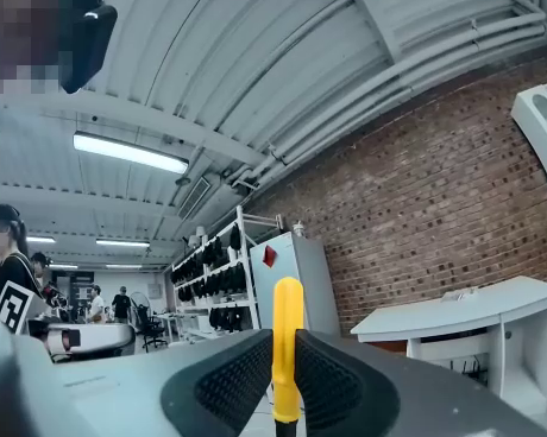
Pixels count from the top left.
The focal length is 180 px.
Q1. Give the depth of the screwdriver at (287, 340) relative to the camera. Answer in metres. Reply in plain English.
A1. 0.10m, roughly.

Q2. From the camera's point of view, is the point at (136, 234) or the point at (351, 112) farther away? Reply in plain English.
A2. The point at (136, 234) sits farther back.

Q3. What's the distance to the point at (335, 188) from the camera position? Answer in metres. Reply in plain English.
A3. Approximately 1.90m.

